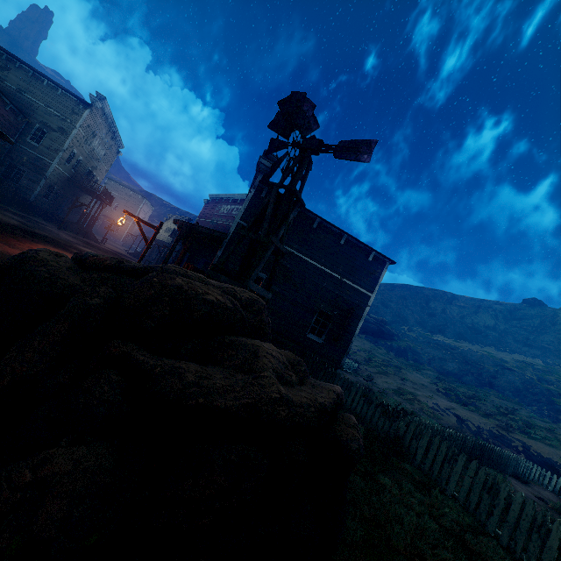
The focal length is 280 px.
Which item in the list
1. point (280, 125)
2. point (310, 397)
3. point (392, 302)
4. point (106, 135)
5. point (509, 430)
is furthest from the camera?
point (392, 302)

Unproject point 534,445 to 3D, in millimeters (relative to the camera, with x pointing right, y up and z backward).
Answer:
(19380, -12619, -21422)

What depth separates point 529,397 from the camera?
35.4 m

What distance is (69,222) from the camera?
29.0m

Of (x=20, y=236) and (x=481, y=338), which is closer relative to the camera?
(x=20, y=236)

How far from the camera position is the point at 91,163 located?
3200 cm

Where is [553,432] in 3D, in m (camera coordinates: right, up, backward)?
(24.40, -13.59, -25.06)

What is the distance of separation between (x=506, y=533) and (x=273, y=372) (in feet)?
21.5

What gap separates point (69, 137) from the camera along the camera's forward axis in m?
25.1

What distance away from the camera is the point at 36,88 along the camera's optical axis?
2403 cm

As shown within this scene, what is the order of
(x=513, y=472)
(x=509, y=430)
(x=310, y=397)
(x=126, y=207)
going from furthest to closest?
(x=126, y=207), (x=509, y=430), (x=513, y=472), (x=310, y=397)

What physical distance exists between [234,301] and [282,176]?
20.3 ft

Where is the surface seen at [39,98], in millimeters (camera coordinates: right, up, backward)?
(-20722, 15664, -24156)

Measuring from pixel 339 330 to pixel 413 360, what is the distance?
37.2 meters

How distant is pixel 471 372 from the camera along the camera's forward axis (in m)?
41.9

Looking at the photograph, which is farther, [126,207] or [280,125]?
[126,207]

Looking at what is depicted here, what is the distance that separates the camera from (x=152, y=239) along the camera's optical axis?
1266cm

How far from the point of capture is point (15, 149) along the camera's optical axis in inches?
937

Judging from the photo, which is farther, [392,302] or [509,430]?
[392,302]

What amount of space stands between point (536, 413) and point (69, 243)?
47945mm

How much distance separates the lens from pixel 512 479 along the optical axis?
42.9ft

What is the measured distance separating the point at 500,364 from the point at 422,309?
25.5 m

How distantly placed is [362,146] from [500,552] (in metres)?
9.16
